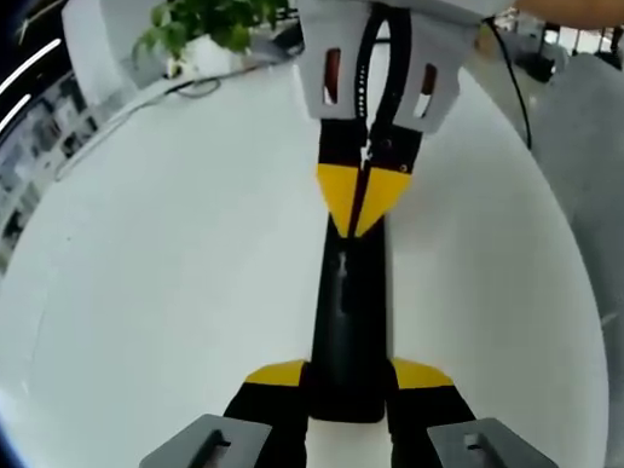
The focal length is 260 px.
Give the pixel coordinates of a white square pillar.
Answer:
(120, 12)

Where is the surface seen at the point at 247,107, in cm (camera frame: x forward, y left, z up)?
(35.2, 10.5, 19.2)

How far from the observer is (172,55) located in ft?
1.547

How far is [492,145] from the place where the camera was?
21.4 cm

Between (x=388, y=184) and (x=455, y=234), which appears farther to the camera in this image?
(x=455, y=234)

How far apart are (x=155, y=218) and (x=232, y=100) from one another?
0.265 m

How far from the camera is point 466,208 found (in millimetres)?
169

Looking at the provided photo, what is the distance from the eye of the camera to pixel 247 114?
33.2 centimetres

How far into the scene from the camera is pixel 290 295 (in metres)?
0.152

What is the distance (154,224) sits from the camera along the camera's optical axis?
8.63 inches

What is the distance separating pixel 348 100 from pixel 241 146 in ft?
0.655

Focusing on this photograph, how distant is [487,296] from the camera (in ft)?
0.412

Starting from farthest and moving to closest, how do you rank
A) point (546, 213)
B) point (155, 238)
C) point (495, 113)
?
point (495, 113) → point (155, 238) → point (546, 213)

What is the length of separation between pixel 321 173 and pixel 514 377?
0.155m

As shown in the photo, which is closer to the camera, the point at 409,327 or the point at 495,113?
the point at 409,327

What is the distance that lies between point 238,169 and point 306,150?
7.0cm

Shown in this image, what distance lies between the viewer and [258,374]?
0.286 feet

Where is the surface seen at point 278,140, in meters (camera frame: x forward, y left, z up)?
(0.265, 0.038, 0.100)
